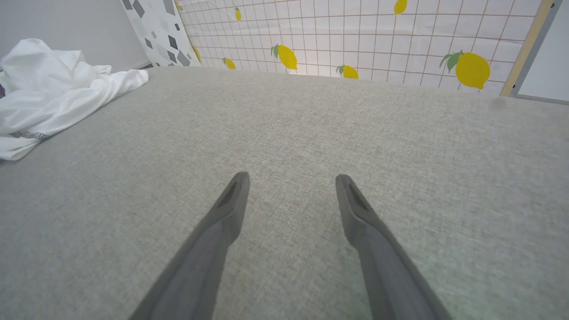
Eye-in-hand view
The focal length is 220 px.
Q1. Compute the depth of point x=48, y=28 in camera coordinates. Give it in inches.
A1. 49.2

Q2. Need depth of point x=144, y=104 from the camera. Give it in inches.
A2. 11.2

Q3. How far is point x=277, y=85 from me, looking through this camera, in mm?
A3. 262

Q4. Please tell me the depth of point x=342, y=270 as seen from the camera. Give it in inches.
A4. 3.8

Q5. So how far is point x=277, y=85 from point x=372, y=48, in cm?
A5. 55.4

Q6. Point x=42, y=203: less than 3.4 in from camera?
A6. no

